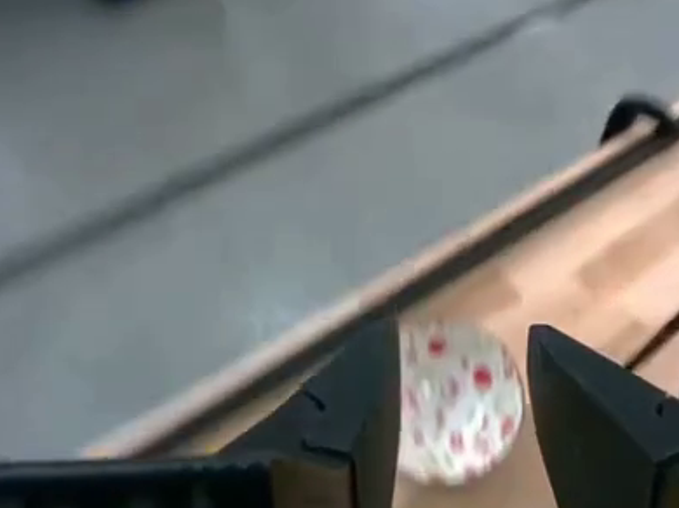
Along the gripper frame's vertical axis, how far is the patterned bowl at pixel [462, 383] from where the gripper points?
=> Down 20.9 centimeters
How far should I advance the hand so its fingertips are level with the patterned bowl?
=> About 30.5 centimeters
